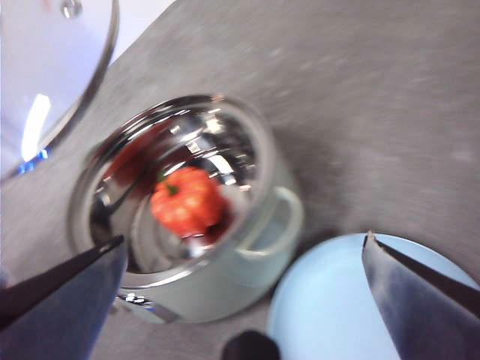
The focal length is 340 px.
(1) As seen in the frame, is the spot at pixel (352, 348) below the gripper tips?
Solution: Yes.
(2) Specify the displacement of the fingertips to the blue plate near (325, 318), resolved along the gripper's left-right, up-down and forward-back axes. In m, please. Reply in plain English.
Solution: 0.082 m right, 0.185 m down and 0.156 m forward, relative to the hand.
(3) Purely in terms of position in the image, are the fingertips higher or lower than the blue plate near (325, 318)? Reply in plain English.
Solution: The fingertips are higher in the image.
